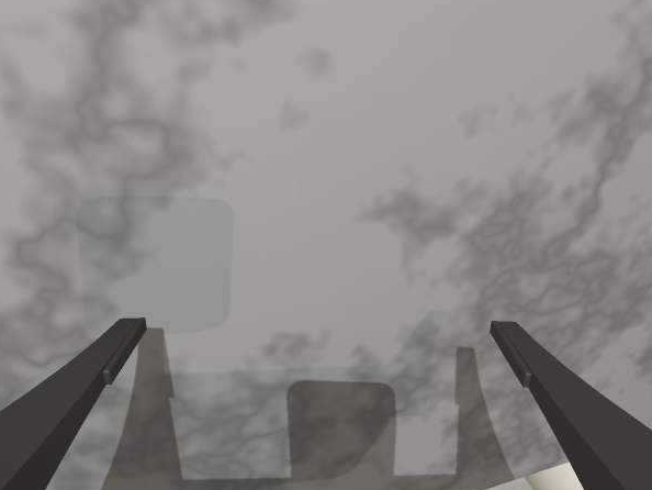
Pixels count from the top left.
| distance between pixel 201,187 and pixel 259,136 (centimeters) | 2.3 |
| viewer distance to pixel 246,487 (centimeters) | 20.5 |
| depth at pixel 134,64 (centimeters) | 12.4 |
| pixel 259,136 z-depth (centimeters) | 14.0 |
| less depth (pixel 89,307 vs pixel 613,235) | pixel 89,307 |
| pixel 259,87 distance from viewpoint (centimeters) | 13.4 |
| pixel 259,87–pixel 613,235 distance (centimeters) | 14.9 |
